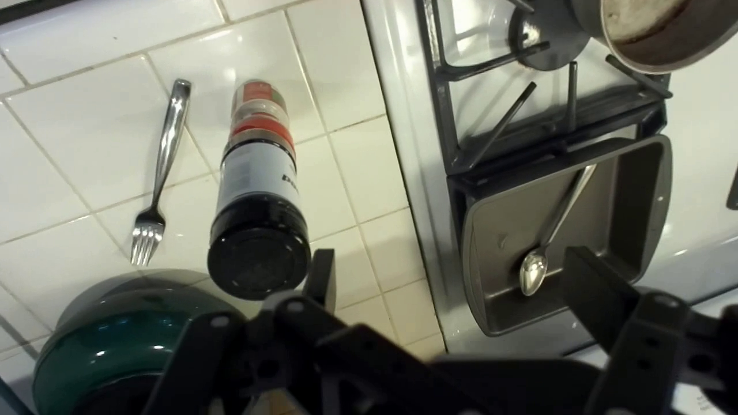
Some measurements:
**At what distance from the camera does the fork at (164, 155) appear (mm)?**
Maybe 362 mm.

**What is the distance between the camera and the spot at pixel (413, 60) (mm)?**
Estimated at 380 mm.

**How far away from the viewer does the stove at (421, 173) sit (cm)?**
Somewhere near 44.5 cm.

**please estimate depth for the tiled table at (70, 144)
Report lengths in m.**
Maybe 0.347 m.

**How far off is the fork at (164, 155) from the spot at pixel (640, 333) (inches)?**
That's roughly 14.4 in.

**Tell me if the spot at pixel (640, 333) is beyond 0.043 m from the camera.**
yes

